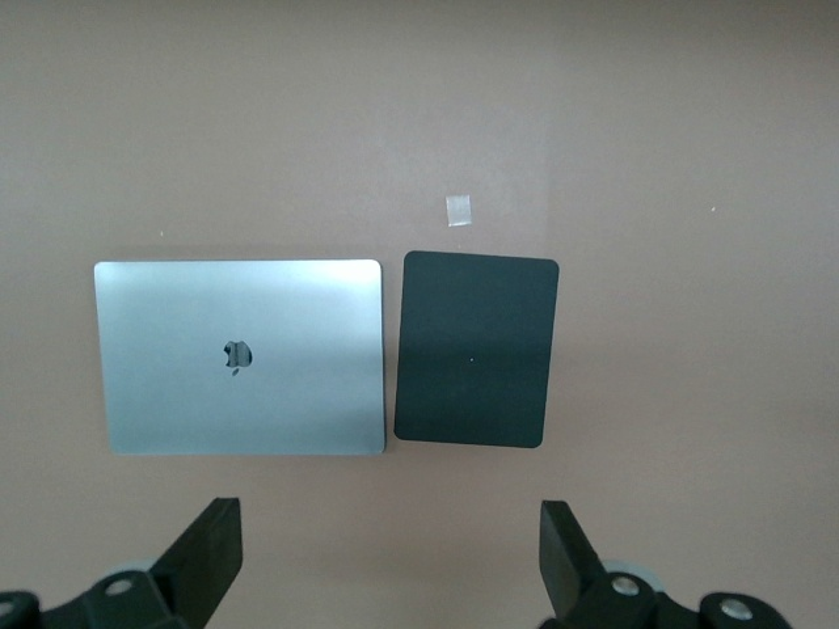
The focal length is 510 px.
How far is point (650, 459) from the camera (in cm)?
56.3
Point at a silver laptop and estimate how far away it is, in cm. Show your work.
Location: (243, 357)
Edge pixels: (102, 358), (382, 356)
Span in the image = sqrt((382 - 102)^2 + (358 - 356)^2) = 280 px
Real span ≈ 30.2 cm
Distance = focal length * real span / span in the image = 510 * 30.2 / 280 = 55.0 cm
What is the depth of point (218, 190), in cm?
52.9
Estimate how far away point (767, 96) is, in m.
0.512
